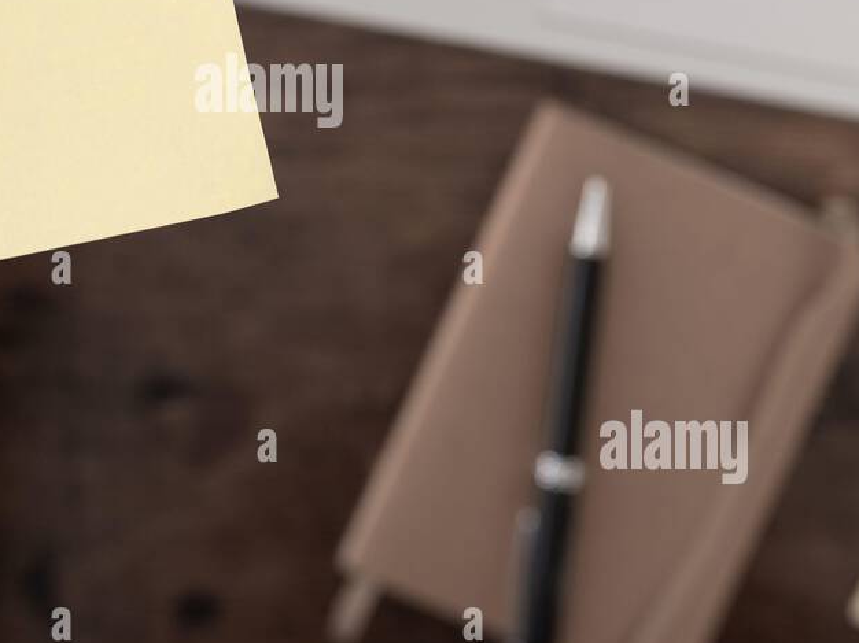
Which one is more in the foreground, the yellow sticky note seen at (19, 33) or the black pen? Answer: The yellow sticky note
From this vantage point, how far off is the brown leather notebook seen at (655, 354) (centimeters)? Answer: 45.7 cm
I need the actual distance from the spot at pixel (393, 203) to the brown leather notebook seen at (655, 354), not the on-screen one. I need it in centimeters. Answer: 8.2 cm
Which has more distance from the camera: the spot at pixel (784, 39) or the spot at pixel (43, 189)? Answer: The spot at pixel (784, 39)
